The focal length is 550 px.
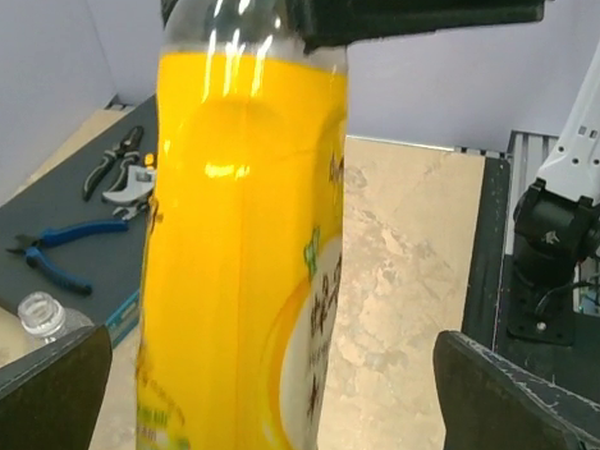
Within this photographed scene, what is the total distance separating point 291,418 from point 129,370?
552 mm

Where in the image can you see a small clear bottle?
[42, 315]

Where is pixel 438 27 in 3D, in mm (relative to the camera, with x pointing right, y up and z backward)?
(33, 47, -133)

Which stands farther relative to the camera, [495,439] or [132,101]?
[132,101]

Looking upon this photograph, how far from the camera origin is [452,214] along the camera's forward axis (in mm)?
771

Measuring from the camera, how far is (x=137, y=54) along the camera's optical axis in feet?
3.32

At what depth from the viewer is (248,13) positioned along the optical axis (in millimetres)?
107

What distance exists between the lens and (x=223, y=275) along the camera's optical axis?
0.11 meters

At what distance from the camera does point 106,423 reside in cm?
57.3

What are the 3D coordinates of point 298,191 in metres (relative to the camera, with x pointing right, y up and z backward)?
(0.000, 0.007, -0.114)

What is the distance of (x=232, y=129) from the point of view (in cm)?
10.9

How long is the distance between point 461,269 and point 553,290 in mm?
110

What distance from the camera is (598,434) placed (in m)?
0.08

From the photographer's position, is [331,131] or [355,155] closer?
[331,131]

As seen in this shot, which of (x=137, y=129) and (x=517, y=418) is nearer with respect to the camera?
(x=517, y=418)

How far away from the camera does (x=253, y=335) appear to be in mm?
112

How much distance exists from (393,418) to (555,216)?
266mm

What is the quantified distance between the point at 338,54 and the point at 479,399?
0.08m
